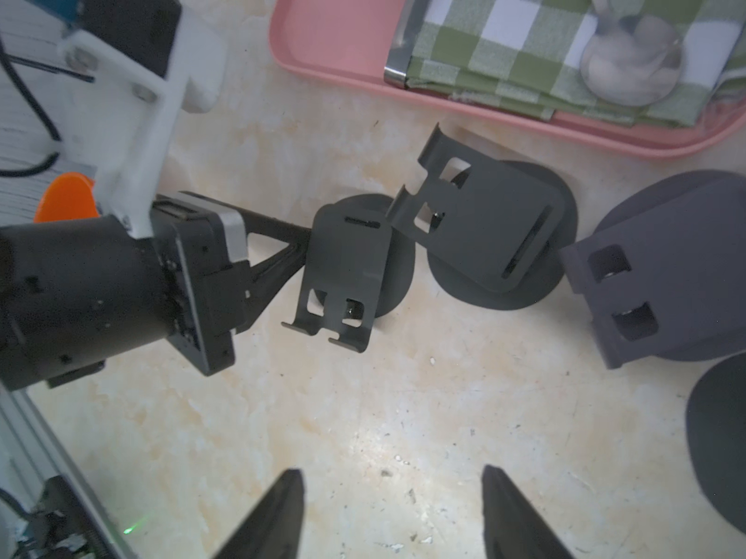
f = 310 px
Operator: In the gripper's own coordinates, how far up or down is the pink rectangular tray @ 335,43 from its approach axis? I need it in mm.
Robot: up 142 millimeters
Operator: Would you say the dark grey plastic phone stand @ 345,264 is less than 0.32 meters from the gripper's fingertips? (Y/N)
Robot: Y
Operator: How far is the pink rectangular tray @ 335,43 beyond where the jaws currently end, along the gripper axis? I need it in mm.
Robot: 231 millimeters
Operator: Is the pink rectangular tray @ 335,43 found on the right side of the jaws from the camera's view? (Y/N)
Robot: N
